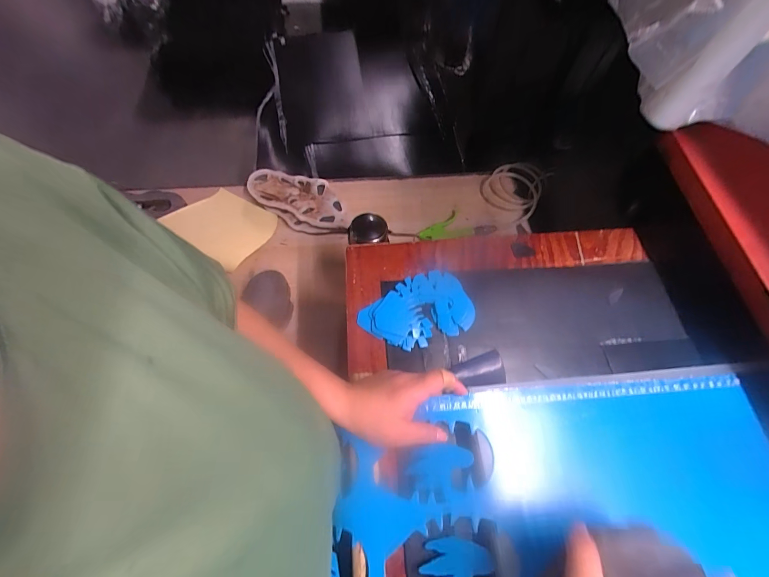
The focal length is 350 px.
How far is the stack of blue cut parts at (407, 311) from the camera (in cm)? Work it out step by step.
Edge pixels: (361, 328), (464, 290)
True span parallel to the image plane ≈ 14.8 cm
Span in pixels = √((464 − 361)² + (328 − 290)²) = 110 px
Depth = focal length × true span / span in pixels = 350 × 14.8 / 110 = 47.1 cm
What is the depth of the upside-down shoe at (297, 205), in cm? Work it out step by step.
Edge pixels: (249, 194), (344, 212)
True span parallel to the image plane ≈ 23.6 cm
Span in pixels = √((344 − 249)² + (212 − 194)²) = 97 px
Depth = focal length × true span / span in pixels = 350 × 23.6 / 97 = 85.2 cm
